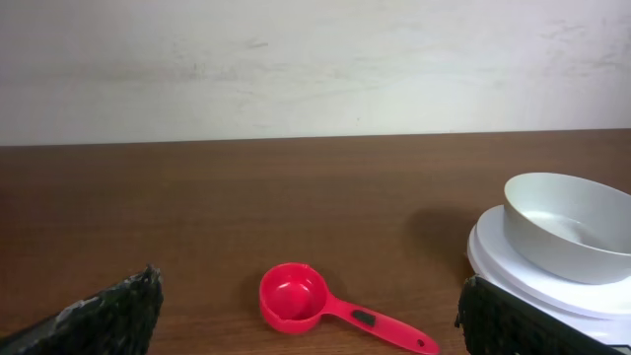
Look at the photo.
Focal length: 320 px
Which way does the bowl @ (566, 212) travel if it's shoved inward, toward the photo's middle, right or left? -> left
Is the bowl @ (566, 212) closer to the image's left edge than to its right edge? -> no
